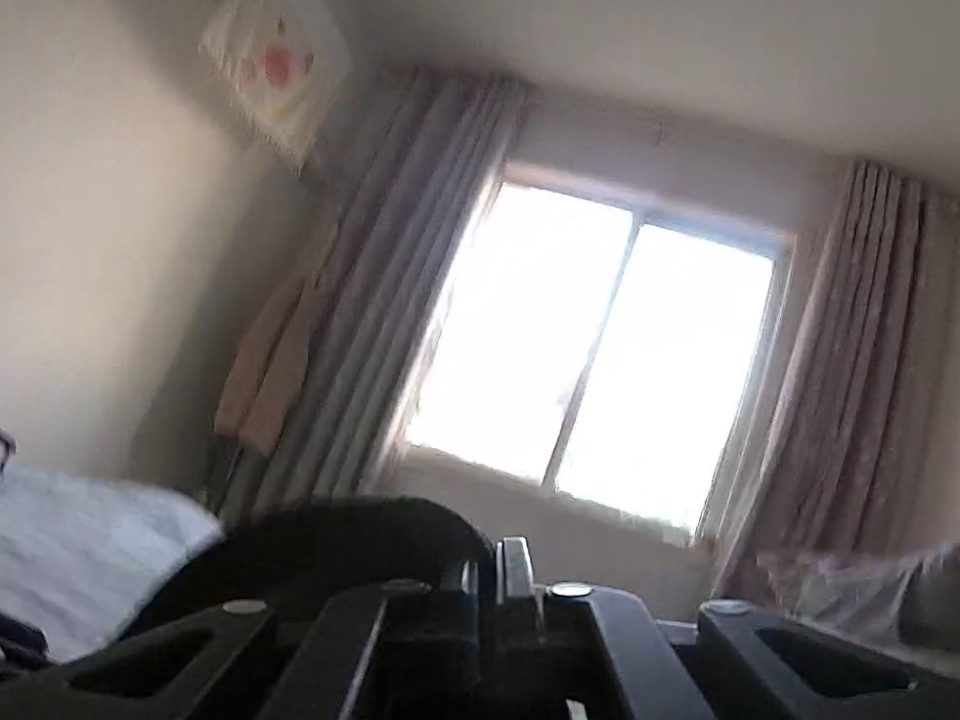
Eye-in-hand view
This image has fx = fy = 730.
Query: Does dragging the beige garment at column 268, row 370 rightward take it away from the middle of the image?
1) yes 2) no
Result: 2
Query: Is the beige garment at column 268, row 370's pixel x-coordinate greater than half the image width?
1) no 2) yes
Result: 1
